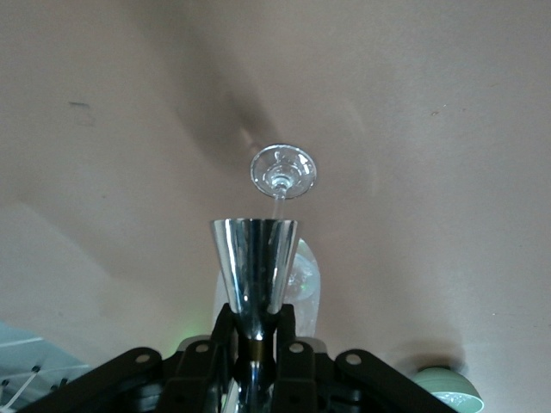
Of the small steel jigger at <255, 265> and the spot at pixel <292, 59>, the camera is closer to the small steel jigger at <255, 265>.
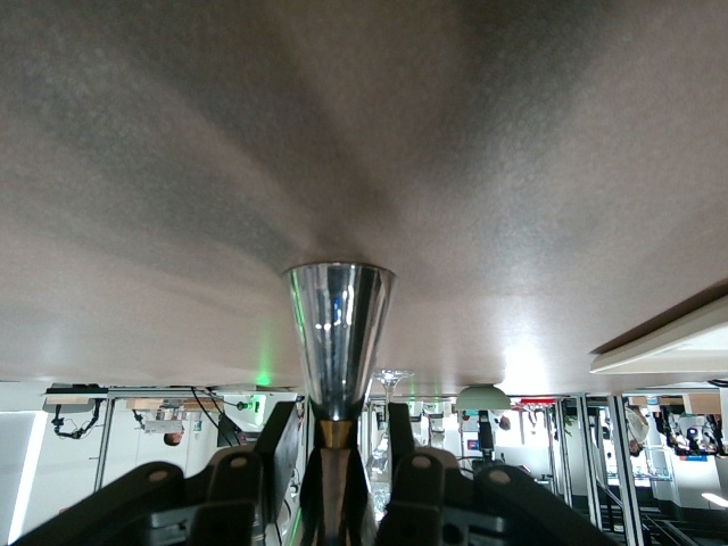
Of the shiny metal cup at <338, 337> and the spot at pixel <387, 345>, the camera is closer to the shiny metal cup at <338, 337>.
